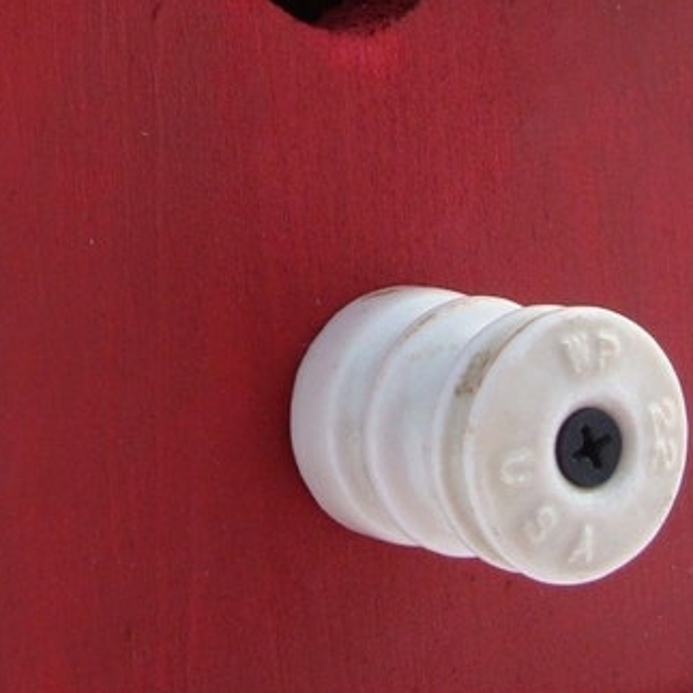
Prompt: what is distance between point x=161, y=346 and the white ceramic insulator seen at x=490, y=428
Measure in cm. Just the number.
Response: 4.6

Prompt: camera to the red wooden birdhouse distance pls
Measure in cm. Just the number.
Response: 43.2

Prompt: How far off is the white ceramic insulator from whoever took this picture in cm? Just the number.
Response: 41.3

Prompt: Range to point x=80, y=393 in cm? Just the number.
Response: 42.4

